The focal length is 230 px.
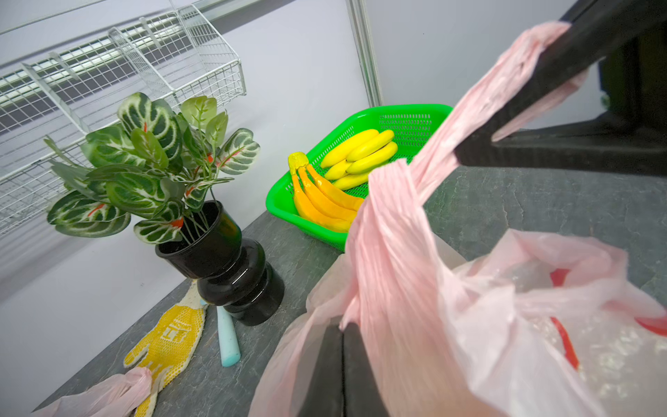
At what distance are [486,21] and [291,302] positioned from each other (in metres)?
0.658

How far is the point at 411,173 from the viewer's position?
0.301ft

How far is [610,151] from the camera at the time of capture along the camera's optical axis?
0.077 m

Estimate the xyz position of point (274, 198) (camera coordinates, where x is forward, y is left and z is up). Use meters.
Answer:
(0.453, 0.120, 0.013)

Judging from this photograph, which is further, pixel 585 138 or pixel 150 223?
pixel 150 223

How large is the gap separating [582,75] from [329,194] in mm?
431

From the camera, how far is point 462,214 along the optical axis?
0.399m

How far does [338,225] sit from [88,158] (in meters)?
0.309

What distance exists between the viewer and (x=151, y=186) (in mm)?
227

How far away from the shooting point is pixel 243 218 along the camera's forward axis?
61.3cm

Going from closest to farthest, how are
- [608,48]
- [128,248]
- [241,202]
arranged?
[608,48], [128,248], [241,202]

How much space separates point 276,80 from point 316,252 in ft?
1.331

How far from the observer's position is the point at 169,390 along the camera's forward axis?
0.351 metres

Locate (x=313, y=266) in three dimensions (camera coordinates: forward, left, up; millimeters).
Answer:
(428, 41, -103)

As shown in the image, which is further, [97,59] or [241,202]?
[241,202]

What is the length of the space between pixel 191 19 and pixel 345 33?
16.51 inches

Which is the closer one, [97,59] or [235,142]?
[235,142]

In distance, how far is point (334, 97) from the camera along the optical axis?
70.8 centimetres

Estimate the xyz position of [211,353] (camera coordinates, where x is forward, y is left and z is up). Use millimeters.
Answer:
(369, 197, -219)

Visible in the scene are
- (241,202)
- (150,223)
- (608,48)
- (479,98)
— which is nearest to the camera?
(608,48)

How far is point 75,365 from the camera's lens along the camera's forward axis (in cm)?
45.5

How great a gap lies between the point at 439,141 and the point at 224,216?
282 mm

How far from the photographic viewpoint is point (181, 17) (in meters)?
0.404
